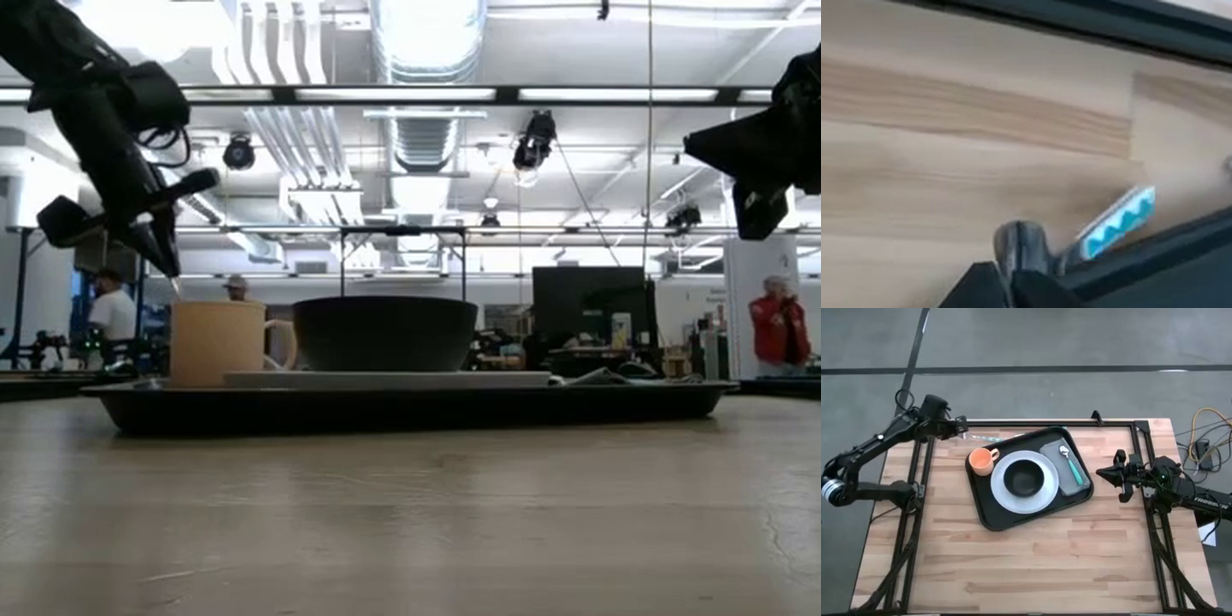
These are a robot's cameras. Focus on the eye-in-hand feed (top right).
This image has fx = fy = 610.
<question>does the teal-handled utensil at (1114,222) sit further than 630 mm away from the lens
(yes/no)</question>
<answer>No</answer>
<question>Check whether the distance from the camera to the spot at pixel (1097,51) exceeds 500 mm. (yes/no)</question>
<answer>No</answer>
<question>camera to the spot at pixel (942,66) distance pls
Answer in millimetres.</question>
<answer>270</answer>
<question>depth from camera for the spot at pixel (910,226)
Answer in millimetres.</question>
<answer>258</answer>
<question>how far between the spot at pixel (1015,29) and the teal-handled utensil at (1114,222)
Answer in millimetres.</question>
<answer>102</answer>
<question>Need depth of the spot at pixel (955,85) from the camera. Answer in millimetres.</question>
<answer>273</answer>
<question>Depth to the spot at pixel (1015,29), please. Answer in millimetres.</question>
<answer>287</answer>
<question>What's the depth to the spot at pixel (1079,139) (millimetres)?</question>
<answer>301</answer>
